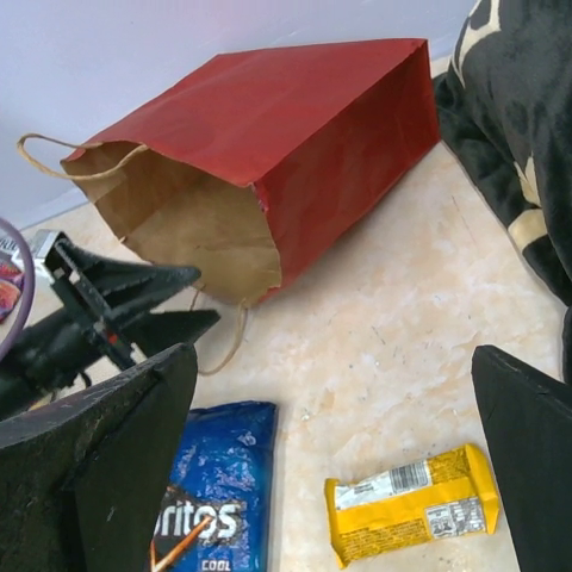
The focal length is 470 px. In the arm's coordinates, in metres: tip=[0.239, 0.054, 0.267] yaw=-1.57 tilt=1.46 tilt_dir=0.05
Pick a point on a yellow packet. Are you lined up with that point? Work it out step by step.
Yellow packet: at (439, 497)
Going straight down, the gripper lands at: (474, 486)
Error right in the picture ≈ -0.026 m
Error up in the picture ≈ -0.006 m
Picture right, in the arm's axes = (cos(yaw), sin(yaw)) = (cos(-1.57), sin(-1.57)) = (0.001, -1.000)
Picture up, in the arm's axes = (-sin(yaw), cos(yaw)) = (1.000, 0.001)
Move = error right · picture right + error up · picture up = -0.026 · (0.001, -1.000) + (-0.006) · (1.000, 0.001) = (-0.006, 0.026) m
Target = tip + move = (0.239, 0.054) + (-0.006, 0.026) = (0.233, 0.080) m
Distance to move = √((-0.006)² + 0.026²) = 0.027 m
Lined up (within 0.02 m)? 0.027 ≥ 0.02, so no
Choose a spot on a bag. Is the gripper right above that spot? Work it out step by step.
Bag: at (235, 175)
Going straight down, the gripper lands at: (474, 486)
Error right in the picture ≈ -0.106 m
Error up in the picture ≈ 0.183 m
Picture right, in the arm's axes = (cos(yaw), sin(yaw)) = (cos(-1.57), sin(-1.57)) = (0.001, -1.000)
Picture up, in the arm's axes = (-sin(yaw), cos(yaw)) = (1.000, 0.001)
Move = error right · picture right + error up · picture up = -0.106 · (0.001, -1.000) + 0.183 · (1.000, 0.001) = (0.183, 0.106) m
Target = tip + move = (0.239, 0.054) + (0.183, 0.106) = (0.422, 0.160) m
Distance to move = √(0.183² + 0.106²) = 0.211 m
Lined up (within 0.02 m)? 0.211 ≥ 0.02, so no
